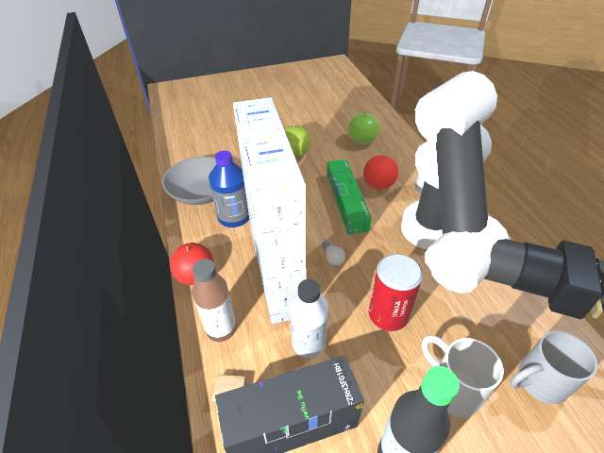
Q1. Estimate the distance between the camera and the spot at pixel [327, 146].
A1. 101.7 centimetres

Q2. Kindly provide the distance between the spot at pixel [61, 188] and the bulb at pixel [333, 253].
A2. 46.0 centimetres

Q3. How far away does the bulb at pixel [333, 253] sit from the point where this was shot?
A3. 73.9 centimetres

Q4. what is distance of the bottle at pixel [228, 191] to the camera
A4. 76.1 centimetres

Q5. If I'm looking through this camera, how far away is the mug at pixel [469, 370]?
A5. 60.2 centimetres

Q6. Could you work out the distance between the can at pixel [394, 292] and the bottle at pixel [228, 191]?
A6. 35.6 centimetres

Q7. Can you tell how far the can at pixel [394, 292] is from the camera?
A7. 58.6 centimetres

